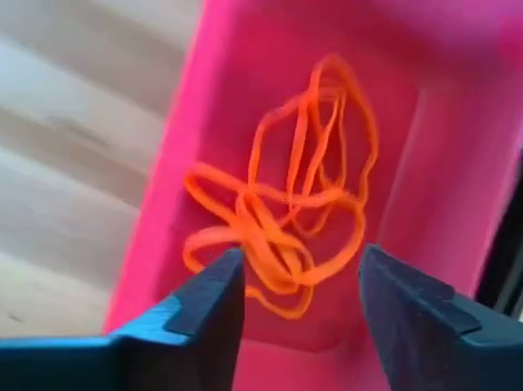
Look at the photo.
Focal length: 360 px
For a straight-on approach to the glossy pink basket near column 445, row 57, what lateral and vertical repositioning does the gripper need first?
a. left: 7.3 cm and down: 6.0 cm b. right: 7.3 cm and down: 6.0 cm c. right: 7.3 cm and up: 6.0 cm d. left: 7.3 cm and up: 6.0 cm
c
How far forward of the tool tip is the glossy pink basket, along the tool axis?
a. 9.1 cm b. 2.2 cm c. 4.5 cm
a
